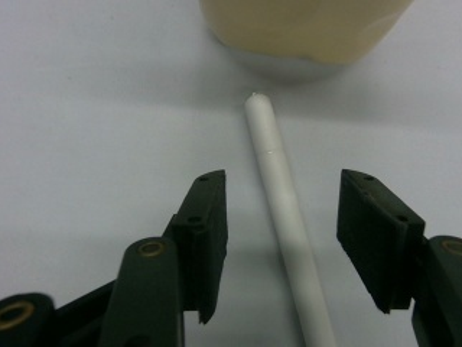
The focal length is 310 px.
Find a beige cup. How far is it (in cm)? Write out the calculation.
Position in the image: (321, 31)
Opposite edges: (214, 31), (386, 31)
Span in the image = 386 - 214 = 172 px
True span ≈ 7.2 cm
Distance = focal length × true span / span in the image = 310 × 7.2 / 172 = 13.0 cm
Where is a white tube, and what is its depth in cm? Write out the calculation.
Position in the image: (295, 246)
Opposite edges: (275, 225), (300, 218)
Span in the image = √((300 - 275)² + (225 - 218)²) = 26 px
True span ≈ 1.1 cm
Distance = focal length × true span / span in the image = 310 × 1.1 / 26 = 13.1 cm
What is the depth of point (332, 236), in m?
0.146
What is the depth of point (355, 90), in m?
0.156
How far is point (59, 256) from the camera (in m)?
0.138
